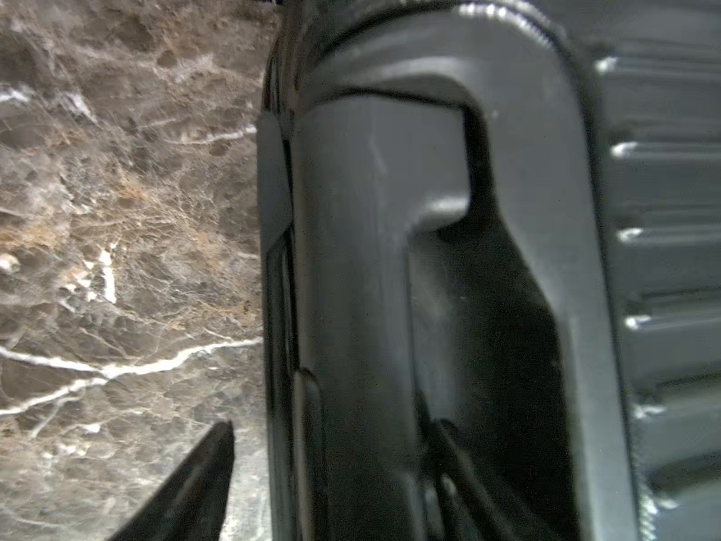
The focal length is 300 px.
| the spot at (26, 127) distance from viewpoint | 8.4 in |
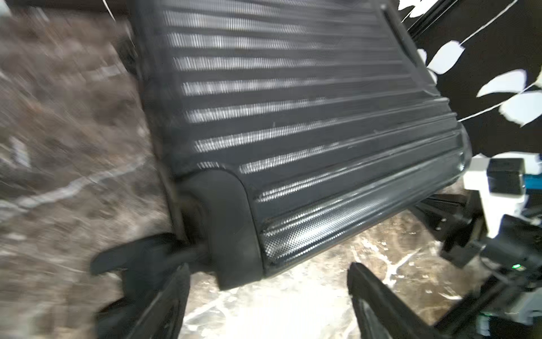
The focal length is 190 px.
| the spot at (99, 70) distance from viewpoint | 13.1 in |
